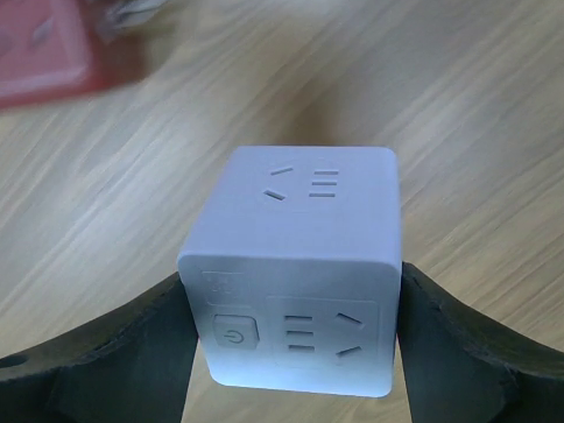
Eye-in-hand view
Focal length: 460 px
Prompt: On the horizontal interval spanning the centers of the white cube-shaped socket block located at x=301, y=273 and the red plug adapter located at x=22, y=21, which end, right or left, is the red plug adapter located at x=22, y=21 at?
Response: left

Prompt: Pushing the red plug adapter located at x=22, y=21 in a straight line until it touches the white cube-shaped socket block located at x=301, y=273: which way does the red plug adapter located at x=22, y=21 travel in the camera's view, right or left?
Response: right

